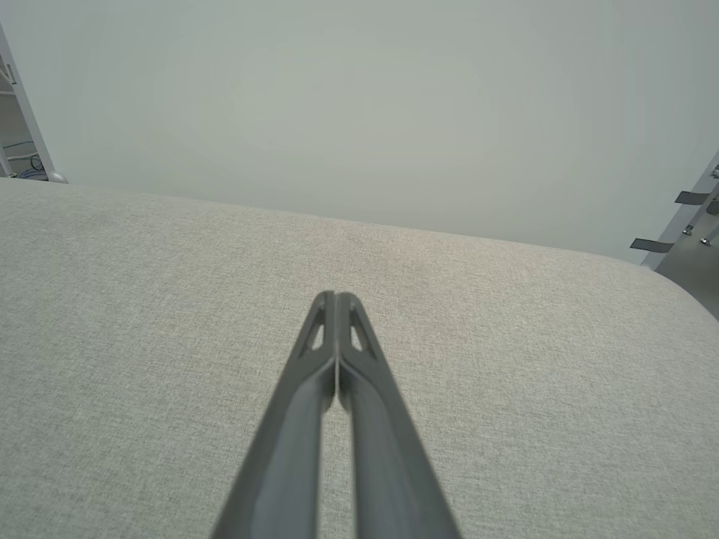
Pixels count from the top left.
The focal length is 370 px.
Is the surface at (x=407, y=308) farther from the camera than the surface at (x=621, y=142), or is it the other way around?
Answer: surface at (x=621, y=142)
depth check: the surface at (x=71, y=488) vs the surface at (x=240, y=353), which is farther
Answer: surface at (x=240, y=353)
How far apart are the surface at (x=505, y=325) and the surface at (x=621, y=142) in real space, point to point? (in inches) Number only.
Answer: 16.9
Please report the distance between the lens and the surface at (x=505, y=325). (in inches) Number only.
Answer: 12.9
